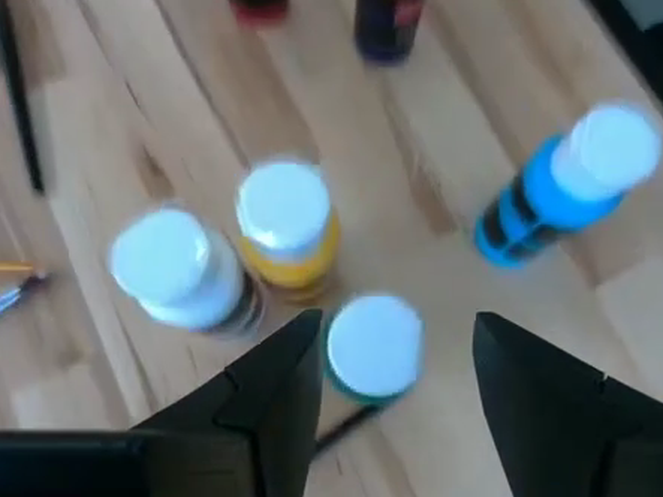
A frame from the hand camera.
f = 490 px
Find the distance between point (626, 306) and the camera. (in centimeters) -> I'd estimate 23.2 centimeters.
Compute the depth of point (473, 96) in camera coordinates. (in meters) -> Its depth is about 0.263 meters.
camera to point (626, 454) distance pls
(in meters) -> I'd say 0.053 meters.
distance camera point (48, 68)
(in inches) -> It's roughly 10.5 inches from the lens.
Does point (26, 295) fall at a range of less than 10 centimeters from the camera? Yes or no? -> No.
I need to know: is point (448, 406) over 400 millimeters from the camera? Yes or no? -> No.
